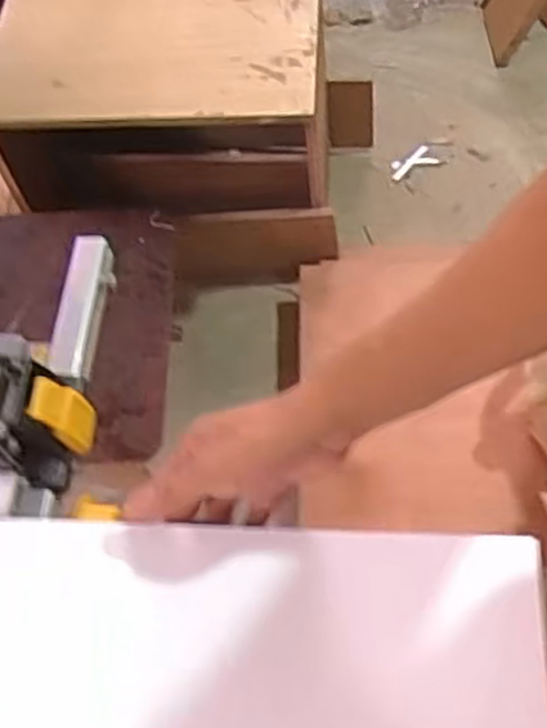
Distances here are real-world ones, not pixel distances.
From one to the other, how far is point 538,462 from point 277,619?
36.07 inches

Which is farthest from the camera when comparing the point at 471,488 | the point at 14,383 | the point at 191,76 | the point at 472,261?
the point at 471,488

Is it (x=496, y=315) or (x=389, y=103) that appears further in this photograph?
(x=389, y=103)

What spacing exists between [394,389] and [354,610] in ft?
0.510

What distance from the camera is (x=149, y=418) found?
1.226m

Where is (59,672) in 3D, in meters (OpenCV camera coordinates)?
(-0.126, 0.181, 0.537)

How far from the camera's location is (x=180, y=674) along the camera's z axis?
1.750 ft

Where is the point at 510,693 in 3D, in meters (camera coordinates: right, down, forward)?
(0.142, 0.195, 0.523)

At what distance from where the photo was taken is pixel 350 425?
0.499m

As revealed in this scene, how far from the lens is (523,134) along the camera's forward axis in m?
1.761

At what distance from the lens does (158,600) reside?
55.4cm

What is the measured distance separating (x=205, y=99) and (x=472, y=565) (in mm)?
891

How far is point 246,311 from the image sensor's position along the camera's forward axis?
5.399 ft

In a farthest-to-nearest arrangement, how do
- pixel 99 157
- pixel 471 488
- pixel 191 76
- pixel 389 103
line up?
1. pixel 389 103
2. pixel 99 157
3. pixel 471 488
4. pixel 191 76

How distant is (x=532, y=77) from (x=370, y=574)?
162.7cm

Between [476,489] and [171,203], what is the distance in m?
0.808

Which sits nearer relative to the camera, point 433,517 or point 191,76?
point 191,76

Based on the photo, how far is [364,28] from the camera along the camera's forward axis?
1.919m

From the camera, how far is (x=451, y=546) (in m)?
0.558

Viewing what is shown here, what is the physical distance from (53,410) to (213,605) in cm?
17.3

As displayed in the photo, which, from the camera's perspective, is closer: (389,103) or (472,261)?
(472,261)

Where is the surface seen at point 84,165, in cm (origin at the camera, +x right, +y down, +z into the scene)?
(-35.2, -37.1, 158.0)

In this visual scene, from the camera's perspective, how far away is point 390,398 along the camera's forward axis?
489mm
